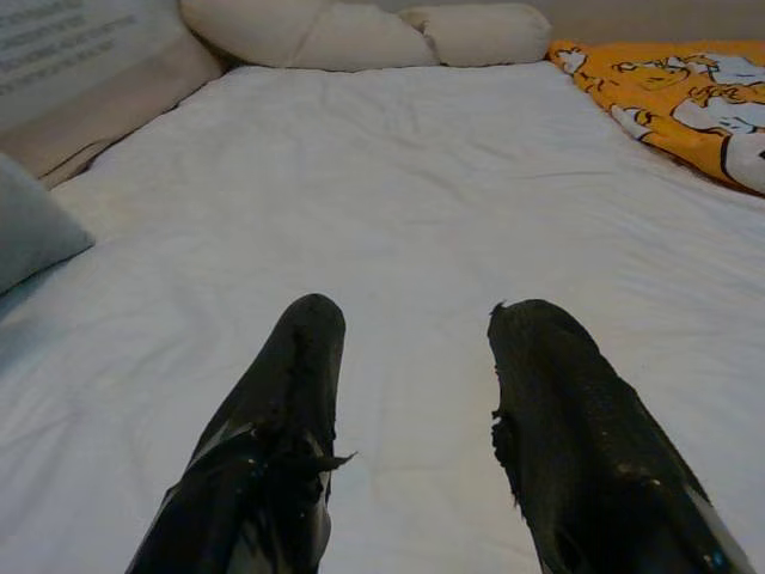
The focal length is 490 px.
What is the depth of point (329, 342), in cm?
8.8
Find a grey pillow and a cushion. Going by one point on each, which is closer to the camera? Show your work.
Grey pillow: pixel (41, 236), depth ≈ 42.3 cm
Cushion: pixel (469, 35), depth ≈ 99.9 cm
Depths: 42.3 < 99.9
Answer: grey pillow
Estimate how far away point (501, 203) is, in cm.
53.3
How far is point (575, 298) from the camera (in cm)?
40.1
